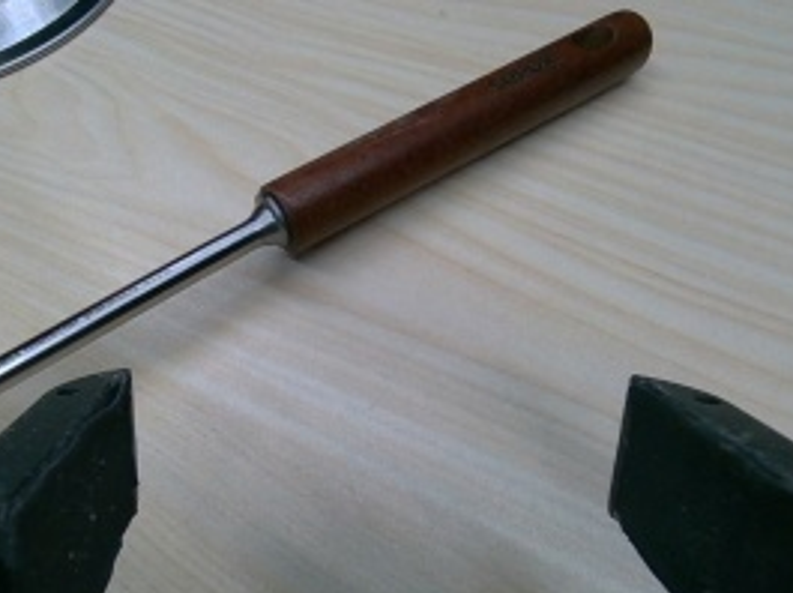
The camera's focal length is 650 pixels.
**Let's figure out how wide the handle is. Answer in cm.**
1.6 centimeters.

